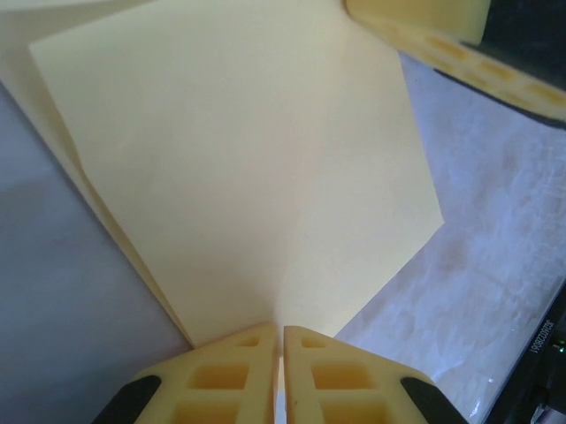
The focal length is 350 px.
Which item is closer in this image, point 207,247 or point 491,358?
point 207,247

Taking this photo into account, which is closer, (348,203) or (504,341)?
(348,203)

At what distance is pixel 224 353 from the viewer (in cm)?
7.3

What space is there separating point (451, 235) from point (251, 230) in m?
0.11

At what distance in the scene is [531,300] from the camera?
27.2 cm

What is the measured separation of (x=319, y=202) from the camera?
0.10m

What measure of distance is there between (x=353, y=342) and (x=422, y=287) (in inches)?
1.77

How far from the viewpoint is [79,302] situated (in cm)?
6.2

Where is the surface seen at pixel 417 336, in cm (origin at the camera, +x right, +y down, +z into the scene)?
(6.2, 5.4, 15.2)

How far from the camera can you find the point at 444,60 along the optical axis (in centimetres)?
8.2

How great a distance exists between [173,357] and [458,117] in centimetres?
13.5

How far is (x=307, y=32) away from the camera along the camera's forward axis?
0.272 feet

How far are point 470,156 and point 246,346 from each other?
13.1cm

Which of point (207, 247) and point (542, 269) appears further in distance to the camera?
point (542, 269)

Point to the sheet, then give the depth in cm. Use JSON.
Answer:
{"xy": [247, 177], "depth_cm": 8.0}

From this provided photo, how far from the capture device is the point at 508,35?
5.9 cm

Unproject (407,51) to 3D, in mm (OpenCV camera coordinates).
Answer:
(35, -45, 94)

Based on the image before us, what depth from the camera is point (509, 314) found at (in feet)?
0.78
